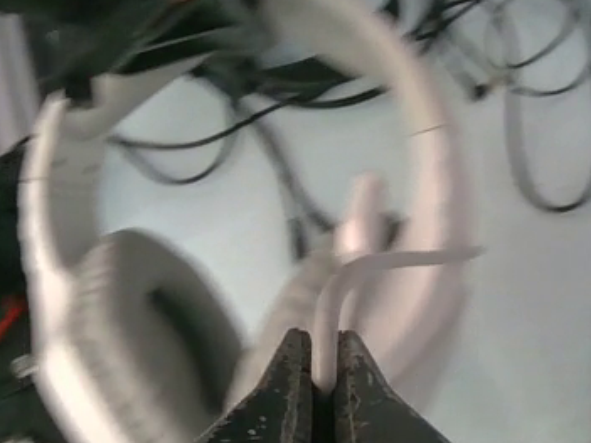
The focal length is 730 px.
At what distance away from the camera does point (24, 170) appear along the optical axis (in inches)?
22.71

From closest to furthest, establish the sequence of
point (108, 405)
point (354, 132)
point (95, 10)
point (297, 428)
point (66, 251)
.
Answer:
point (297, 428), point (95, 10), point (108, 405), point (66, 251), point (354, 132)

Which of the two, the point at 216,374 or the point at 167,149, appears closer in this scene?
the point at 216,374

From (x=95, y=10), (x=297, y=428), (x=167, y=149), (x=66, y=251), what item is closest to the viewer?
(x=297, y=428)

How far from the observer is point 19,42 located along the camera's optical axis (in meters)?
0.66

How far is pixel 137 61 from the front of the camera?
10.93 inches

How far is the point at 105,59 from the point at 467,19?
1.183 ft

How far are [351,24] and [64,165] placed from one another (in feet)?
0.45

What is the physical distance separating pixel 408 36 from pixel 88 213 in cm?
31.1

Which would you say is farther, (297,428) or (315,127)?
(315,127)

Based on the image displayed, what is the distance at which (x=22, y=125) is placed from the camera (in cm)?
61.8

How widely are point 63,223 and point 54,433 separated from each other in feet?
0.77

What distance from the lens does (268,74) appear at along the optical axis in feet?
1.66

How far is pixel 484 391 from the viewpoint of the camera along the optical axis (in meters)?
0.42

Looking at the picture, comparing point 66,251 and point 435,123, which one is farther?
point 66,251

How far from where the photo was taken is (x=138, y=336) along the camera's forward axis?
0.902 ft

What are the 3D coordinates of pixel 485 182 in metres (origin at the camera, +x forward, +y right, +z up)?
(0.476, 0.126, 0.025)

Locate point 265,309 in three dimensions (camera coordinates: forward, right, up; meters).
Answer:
(0.483, -0.020, -0.059)

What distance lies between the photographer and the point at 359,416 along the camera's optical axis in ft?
0.31

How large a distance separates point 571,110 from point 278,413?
0.44 m

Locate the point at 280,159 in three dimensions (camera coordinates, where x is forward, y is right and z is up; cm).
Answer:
(52.9, -1.1, 4.5)

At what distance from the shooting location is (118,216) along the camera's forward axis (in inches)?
21.68

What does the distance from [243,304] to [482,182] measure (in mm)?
179
